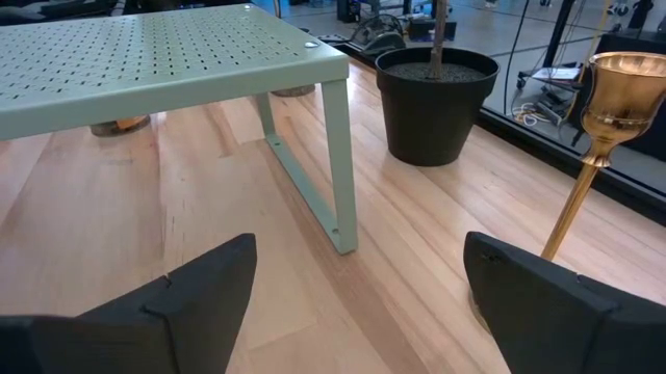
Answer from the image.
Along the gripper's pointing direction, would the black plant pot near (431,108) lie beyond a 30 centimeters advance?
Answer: no
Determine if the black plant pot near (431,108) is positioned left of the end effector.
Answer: no
